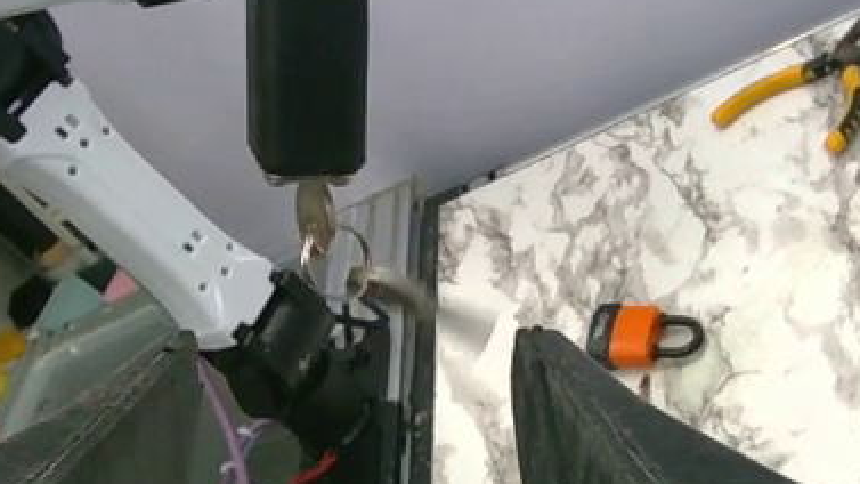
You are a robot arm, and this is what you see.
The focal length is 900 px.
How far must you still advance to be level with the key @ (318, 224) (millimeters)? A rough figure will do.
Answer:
~16 mm
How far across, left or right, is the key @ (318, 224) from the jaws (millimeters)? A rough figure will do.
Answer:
left 7 mm
